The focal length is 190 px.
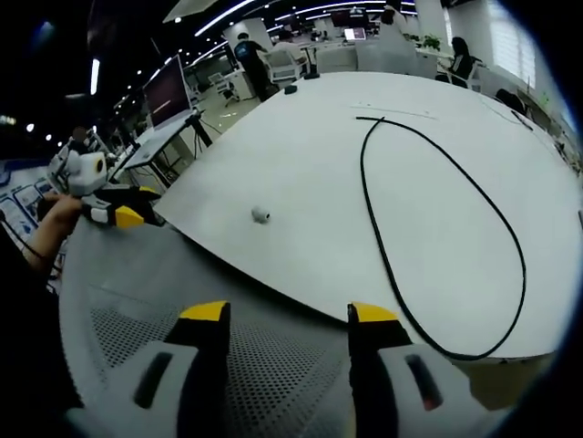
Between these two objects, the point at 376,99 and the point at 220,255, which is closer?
the point at 220,255

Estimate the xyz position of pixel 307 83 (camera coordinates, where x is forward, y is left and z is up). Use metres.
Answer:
(0.811, -0.082, 0.713)

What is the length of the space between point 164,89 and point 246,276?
0.733m

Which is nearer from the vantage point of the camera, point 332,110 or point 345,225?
point 345,225

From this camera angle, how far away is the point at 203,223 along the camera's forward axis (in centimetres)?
37.8

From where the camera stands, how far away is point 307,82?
2.705 ft

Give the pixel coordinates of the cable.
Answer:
(369, 206)

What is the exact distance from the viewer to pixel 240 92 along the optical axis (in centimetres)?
340.1

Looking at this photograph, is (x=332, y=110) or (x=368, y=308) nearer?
(x=368, y=308)

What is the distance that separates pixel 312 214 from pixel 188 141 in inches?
75.73

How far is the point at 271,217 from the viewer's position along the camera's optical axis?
1.086 feet

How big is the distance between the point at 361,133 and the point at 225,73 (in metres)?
5.589

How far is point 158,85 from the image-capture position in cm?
47.1

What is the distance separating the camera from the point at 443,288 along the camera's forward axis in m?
0.179

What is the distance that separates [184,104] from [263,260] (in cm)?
59.2

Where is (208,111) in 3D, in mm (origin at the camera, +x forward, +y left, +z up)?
(3928, 2088, 2737)

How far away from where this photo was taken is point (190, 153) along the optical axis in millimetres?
1742

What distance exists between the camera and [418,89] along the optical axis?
52.1 centimetres
